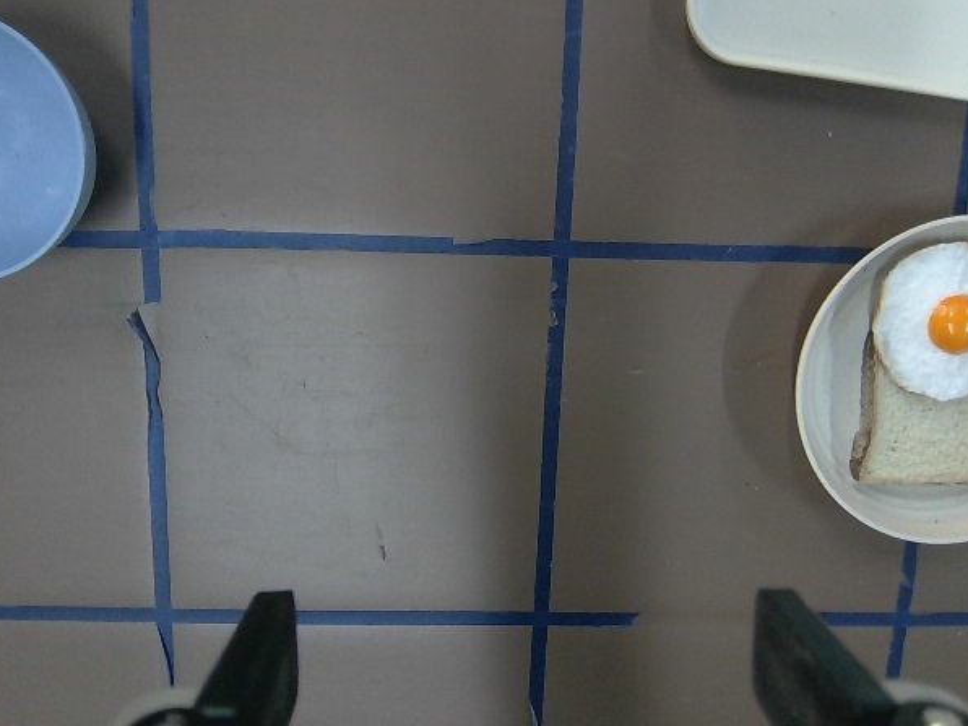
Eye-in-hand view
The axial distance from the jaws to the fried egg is 281mm.
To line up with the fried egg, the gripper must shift right.
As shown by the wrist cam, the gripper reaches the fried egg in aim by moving up.
